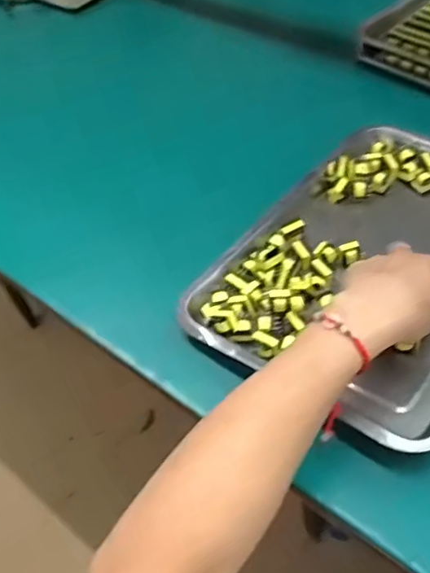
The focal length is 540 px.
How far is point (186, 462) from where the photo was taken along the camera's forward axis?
0.321 m

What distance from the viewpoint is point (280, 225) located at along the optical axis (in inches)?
23.34

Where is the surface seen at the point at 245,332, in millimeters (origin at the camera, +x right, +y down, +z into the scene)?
(30, 44, 492)

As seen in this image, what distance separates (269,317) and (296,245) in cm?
10.2

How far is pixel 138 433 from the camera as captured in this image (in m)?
1.334

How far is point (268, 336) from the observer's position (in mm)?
481

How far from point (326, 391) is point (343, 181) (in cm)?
32.9

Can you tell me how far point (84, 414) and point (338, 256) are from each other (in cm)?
102.7

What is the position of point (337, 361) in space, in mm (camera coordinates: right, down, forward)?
(86, 53, 360)

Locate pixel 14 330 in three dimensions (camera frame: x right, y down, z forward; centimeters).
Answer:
(-49.9, 11.9, 142.3)

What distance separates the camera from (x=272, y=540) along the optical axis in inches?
39.54

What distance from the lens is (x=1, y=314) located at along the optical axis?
1.426 metres

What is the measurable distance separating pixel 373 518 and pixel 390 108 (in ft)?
2.291

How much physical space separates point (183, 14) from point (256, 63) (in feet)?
0.560

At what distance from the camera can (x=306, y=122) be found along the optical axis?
3.345ft

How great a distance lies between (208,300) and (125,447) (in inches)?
35.01

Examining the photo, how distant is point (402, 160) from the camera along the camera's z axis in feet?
2.070

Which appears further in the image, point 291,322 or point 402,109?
point 402,109

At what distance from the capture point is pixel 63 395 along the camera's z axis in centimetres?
141.3
